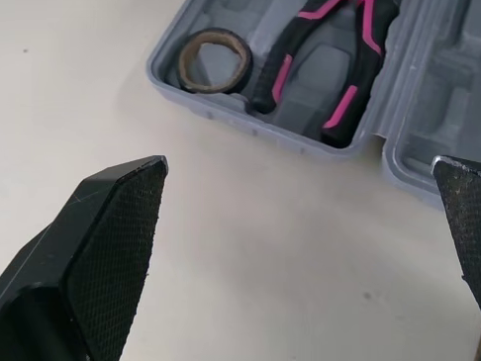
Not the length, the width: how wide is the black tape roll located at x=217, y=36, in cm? Approximately 3.9 centimetres.
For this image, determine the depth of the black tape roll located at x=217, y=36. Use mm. Approximately 218 millimetres.
